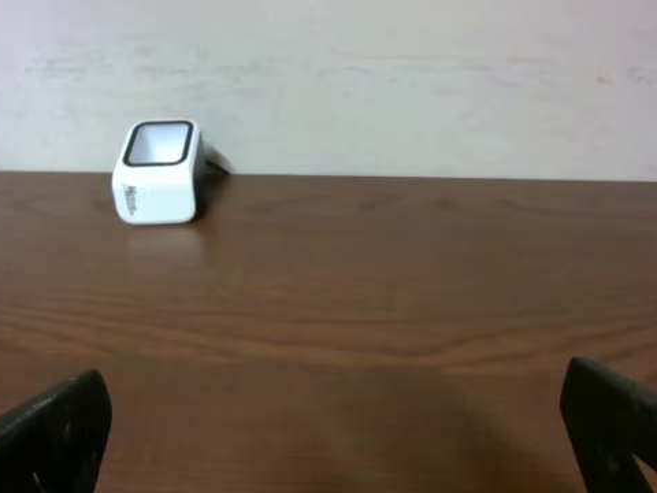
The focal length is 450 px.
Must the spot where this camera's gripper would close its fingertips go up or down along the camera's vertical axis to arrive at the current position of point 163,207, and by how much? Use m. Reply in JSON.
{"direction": "up", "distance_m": 0.077}

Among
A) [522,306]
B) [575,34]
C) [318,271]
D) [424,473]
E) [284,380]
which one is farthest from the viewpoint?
[575,34]

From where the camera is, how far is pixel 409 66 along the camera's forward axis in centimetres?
52.5

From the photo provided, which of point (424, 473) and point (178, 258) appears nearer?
point (424, 473)

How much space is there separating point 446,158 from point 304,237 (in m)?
0.236

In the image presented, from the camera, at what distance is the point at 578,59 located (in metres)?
0.506

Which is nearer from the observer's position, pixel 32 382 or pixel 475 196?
pixel 32 382

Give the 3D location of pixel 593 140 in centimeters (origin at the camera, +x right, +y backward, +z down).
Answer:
(33.2, -55.4, -13.3)

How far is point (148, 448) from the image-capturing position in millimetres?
265

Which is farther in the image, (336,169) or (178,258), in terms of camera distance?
(336,169)

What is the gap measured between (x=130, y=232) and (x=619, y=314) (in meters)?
0.478

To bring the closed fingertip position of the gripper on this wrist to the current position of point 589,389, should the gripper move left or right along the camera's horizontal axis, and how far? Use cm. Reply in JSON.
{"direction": "right", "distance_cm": 5.0}

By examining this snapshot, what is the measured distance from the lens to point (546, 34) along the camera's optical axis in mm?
495

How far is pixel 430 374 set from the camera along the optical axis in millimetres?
310

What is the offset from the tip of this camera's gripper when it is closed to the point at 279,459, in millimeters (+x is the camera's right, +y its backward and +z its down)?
(-28, -163, 89)

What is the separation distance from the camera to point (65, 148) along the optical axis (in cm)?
62.0

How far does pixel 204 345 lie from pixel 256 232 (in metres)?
0.171

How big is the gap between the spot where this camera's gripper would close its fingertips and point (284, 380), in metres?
0.223

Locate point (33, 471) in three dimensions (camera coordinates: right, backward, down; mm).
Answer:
(-47, -70, 36)

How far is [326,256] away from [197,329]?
0.475 ft

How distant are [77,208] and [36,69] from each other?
0.642ft

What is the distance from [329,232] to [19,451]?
41.7 cm

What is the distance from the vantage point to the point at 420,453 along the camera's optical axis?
0.259 meters

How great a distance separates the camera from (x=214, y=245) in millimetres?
462

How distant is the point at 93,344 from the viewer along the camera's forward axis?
1.119ft

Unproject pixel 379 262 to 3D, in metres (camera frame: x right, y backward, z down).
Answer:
(0.049, -0.428, 0.015)

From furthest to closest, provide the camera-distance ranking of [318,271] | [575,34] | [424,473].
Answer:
[575,34] > [318,271] > [424,473]
